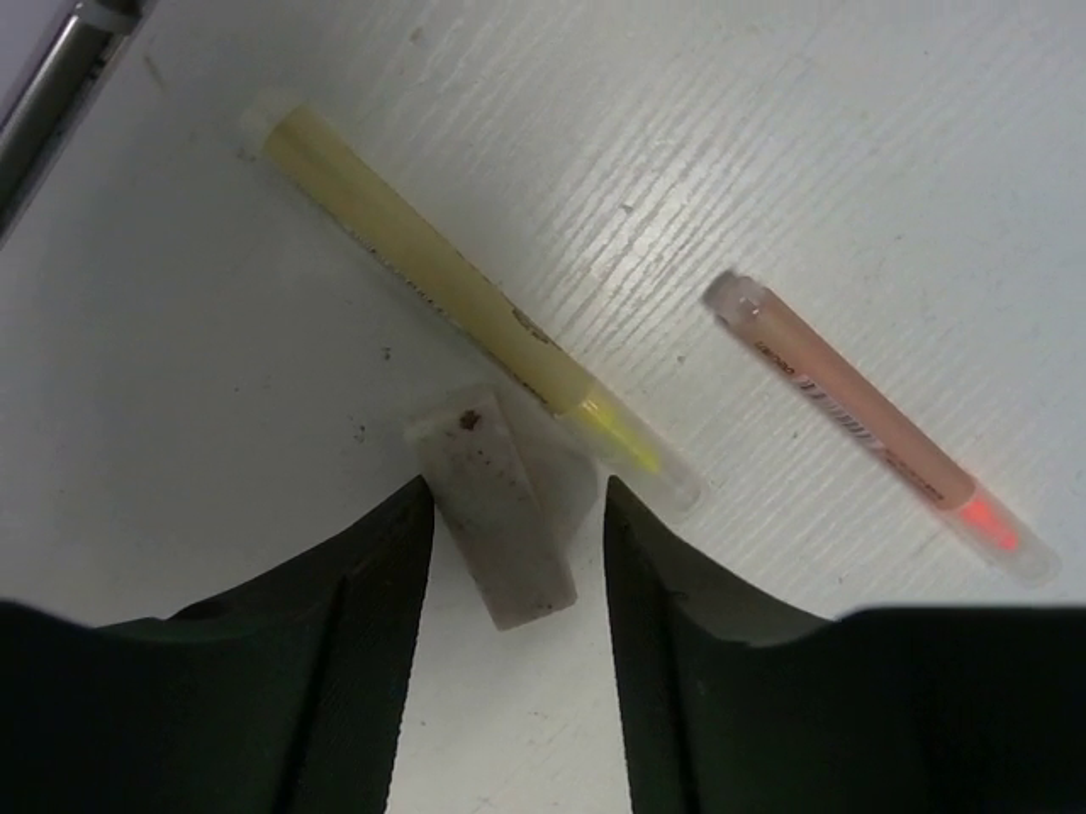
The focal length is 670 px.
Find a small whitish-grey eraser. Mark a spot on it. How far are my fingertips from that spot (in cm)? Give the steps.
Where the fingertips would meet: at (515, 491), depth ≈ 14.9 cm
Small whitish-grey eraser: at (465, 448), depth ≈ 13.7 cm
Forward = object depth - fingertip depth = 13.7 - 14.9 = -1.2 cm
Right of the fingertips ≈ -1.0 cm
Down from the fingertips ≈ -1.0 cm
Straight-line distance = sqrt(forward^2 + right^2 + down^2) = sqrt((-1.2)^2 + (-1.0)^2 + (-1.0)^2) = 1.9 cm
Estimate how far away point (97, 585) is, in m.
0.148
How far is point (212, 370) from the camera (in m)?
0.135
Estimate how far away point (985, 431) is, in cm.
16.5
